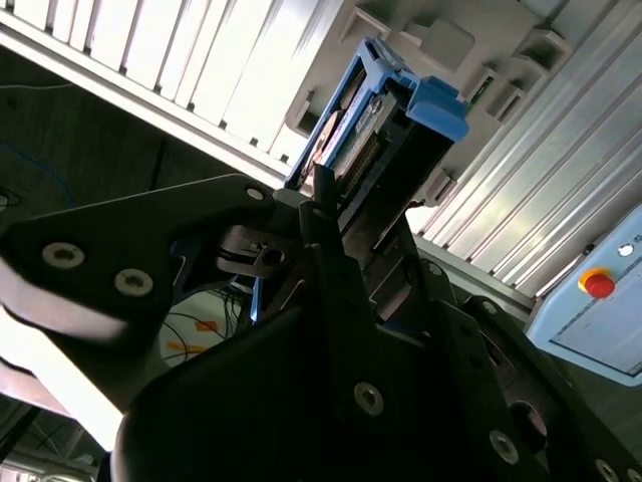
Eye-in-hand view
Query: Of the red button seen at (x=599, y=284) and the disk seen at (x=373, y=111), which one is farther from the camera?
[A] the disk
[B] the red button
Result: [B]
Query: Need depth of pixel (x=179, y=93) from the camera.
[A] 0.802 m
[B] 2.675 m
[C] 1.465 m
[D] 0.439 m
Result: [D]
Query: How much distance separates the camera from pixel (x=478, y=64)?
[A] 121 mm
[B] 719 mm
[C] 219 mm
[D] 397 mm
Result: [D]
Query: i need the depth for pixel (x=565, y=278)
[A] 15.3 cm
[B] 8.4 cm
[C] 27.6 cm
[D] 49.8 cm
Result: [D]
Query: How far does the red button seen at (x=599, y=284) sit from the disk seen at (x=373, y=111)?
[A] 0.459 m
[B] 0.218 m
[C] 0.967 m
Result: [A]
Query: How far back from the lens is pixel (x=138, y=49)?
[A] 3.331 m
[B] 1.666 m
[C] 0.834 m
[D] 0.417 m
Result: [D]
